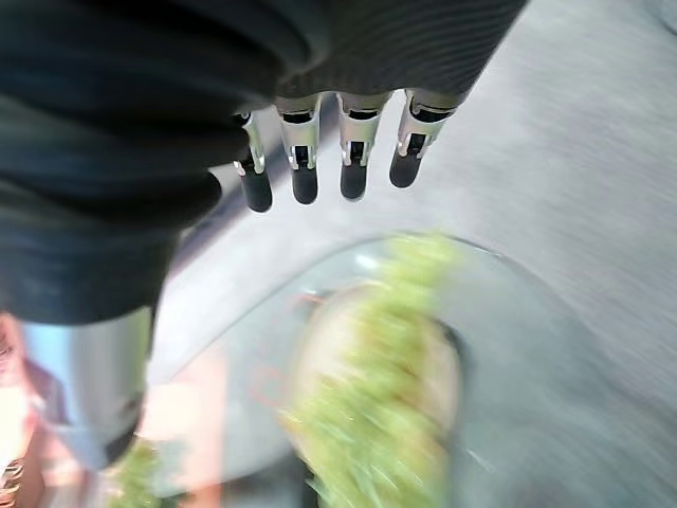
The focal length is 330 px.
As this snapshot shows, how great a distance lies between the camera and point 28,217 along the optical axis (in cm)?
4.7

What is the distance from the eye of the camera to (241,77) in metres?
0.07

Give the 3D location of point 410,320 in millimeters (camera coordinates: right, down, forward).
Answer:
(56, 31, 216)

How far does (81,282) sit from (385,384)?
0.603ft

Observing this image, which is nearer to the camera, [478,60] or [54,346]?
[54,346]

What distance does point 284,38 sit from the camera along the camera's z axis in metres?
0.07

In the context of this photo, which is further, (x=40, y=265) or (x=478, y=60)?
(x=478, y=60)

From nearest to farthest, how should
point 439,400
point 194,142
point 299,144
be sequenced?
point 194,142
point 299,144
point 439,400

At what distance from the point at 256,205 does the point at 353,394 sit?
0.13 metres

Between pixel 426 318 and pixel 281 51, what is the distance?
0.18m

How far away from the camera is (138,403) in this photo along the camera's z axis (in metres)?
0.09

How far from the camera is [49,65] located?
0.04 metres

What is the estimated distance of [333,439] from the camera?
0.22 metres

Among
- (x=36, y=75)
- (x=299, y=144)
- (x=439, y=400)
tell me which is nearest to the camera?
(x=36, y=75)

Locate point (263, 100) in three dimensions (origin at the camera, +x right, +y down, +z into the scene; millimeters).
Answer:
(-13, -37, 73)

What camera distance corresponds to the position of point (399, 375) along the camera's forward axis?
0.684ft

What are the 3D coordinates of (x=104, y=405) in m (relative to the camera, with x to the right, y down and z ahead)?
(-0.043, 0.026, 0.066)

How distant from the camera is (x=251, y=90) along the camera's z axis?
68 mm

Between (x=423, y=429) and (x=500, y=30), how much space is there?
0.19 meters

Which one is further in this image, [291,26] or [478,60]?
[478,60]

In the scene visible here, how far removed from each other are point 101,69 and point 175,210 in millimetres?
24

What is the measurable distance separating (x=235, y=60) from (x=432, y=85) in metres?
0.06

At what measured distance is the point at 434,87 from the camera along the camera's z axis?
95mm
